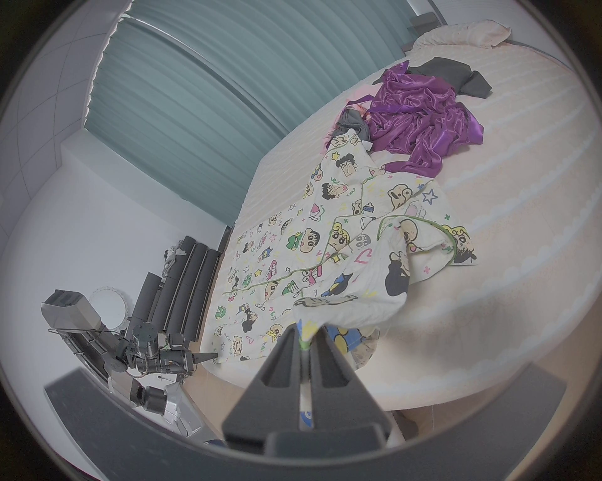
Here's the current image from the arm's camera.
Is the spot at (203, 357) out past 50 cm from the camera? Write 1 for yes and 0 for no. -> 0
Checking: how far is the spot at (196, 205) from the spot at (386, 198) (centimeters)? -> 251.3 cm
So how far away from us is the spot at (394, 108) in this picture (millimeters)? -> 256 mm
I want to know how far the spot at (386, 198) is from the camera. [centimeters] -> 23.6 cm
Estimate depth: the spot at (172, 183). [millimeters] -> 1729 mm
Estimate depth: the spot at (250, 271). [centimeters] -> 44.7 cm
